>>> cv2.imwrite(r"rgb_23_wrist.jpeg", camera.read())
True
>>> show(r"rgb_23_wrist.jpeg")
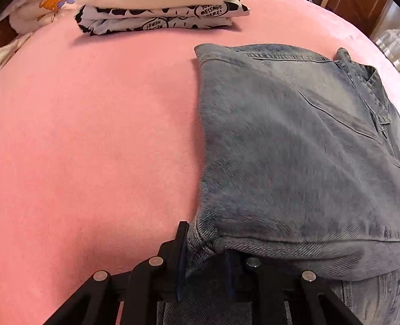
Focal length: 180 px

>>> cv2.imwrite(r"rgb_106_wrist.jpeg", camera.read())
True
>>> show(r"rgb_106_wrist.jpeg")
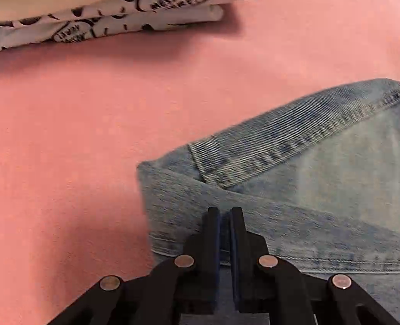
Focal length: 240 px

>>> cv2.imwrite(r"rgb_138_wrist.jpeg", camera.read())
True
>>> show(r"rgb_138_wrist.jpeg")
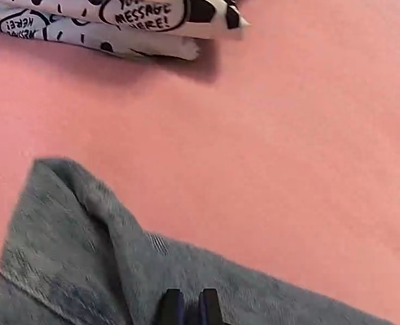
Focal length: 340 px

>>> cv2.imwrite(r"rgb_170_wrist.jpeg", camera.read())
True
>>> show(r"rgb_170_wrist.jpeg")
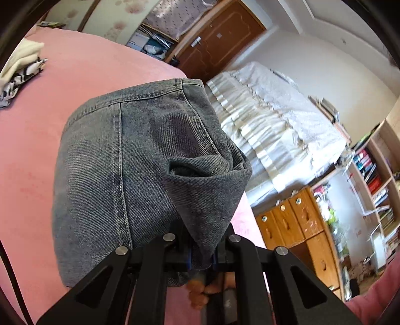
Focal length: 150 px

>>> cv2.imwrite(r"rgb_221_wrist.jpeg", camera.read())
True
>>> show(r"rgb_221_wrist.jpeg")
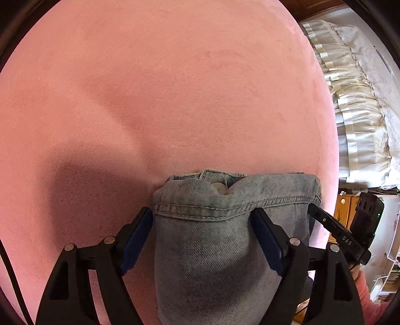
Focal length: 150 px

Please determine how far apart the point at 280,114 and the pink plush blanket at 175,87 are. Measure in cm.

14.0

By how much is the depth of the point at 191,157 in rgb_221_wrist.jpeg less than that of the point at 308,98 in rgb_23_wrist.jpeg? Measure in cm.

5.4

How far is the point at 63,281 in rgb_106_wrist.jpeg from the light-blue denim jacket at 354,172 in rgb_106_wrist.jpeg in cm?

19.0

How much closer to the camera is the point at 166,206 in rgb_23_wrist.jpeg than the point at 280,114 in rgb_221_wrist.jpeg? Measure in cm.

5.3

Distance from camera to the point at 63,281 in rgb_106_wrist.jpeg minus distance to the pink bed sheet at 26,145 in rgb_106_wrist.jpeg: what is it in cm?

-2.1

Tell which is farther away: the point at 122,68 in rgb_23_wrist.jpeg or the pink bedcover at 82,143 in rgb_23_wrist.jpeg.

point at 122,68 in rgb_23_wrist.jpeg

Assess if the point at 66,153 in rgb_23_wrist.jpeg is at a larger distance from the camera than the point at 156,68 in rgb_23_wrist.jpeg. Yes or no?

no

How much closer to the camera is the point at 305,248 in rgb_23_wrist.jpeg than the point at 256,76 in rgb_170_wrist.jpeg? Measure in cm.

139.4

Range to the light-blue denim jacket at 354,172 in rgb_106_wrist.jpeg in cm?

12.8

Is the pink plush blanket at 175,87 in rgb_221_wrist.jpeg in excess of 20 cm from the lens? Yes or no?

no

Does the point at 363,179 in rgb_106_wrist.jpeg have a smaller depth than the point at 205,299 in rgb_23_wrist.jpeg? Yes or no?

no

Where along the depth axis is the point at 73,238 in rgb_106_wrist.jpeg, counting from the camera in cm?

11.8

